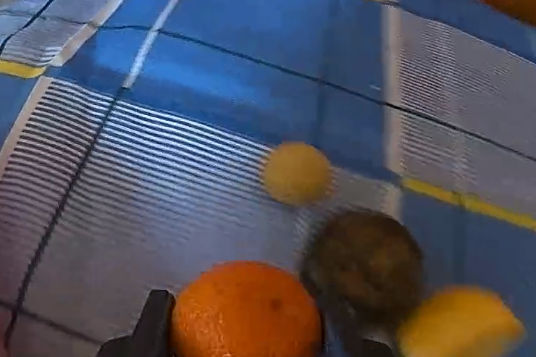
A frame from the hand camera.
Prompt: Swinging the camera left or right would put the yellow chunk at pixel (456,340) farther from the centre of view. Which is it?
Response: left

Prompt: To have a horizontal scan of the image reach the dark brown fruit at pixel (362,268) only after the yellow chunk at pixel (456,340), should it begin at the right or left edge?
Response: right

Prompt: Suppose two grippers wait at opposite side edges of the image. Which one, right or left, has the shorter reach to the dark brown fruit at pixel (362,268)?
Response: right

